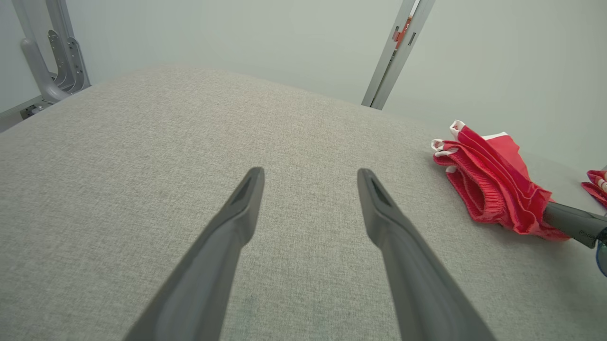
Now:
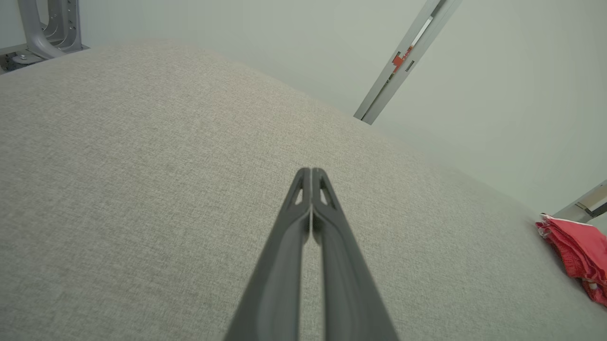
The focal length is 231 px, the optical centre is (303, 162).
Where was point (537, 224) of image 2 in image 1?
[584, 185]
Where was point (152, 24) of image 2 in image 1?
[150, 53]
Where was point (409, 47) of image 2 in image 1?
[408, 18]
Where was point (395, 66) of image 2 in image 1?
[396, 42]
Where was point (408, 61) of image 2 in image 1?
[409, 34]
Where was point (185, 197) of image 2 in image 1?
[180, 222]
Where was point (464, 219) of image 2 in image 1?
hidden
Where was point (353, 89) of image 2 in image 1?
[356, 75]
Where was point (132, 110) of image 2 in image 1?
[124, 141]
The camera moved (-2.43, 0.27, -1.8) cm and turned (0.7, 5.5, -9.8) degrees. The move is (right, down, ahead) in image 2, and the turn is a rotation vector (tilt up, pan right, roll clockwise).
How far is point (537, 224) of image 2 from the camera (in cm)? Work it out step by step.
In image 1: (584, 185)
Lens distortion: too large to triangulate
Depth ≈ 49.9 cm
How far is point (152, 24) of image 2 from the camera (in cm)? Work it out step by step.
In image 1: (150, 53)
Lens distortion: small
With the camera's turn undone = (150, 53) rotated by (-0.7, -5.5, 9.8) degrees = (140, 21)
Disparity in x = 140 - 152 = -12 px
Pixels from centre = 140 - 303 = -163 px
Depth = (focal length · move right - pixels from centre · move ahead) / disparity = (231 · (-2.43) - (-163) · (-1.8)) / (-12) = (-561.33 - 293.4) / (-12) = -854.73 / (-12) = 71.2 cm
